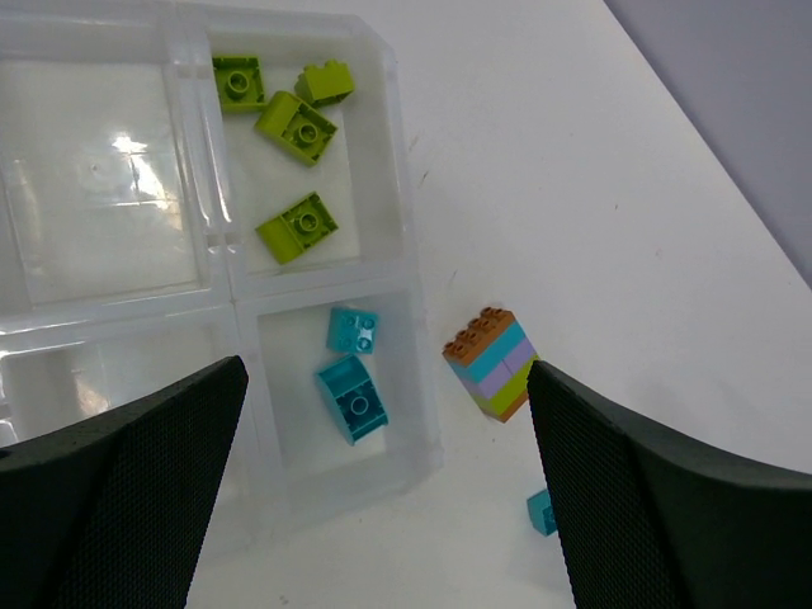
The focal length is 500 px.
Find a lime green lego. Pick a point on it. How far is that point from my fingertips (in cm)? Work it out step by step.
Where the fingertips would meet: at (384, 366), depth ≈ 14.9 cm
Lime green lego: at (300, 227), depth ≈ 35.1 cm
Forward = object depth - fingertip depth = 35.1 - 14.9 = 20.2 cm
Right of the fingertips ≈ -6.8 cm
Down from the fingertips ≈ -7.4 cm
Total distance = √(forward² + right² + down²) = √(20.2² + (-6.8)² + (-7.4)²) = 22.6 cm
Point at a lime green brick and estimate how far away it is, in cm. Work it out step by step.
Position in the image: (288, 121)
Edges: (267, 107), (327, 148)
Apparent size = √((327 - 267)² + (148 - 107)²) = 73 px
Physical size ≈ 4.9 cm
Depth = focal length · physical size / apparent size = 500 · 4.9 / 73 = 33.6 cm
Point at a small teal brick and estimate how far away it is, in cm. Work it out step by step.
Position in the image: (539, 506)
Edges: (536, 493), (546, 535)
Apparent size = √((546 - 536)² + (535 - 493)²) = 43 px
Physical size ≈ 4.2 cm
Depth = focal length · physical size / apparent size = 500 · 4.2 / 43 = 48.8 cm
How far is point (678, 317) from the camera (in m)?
0.568
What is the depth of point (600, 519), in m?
0.096
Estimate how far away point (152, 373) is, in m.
0.338
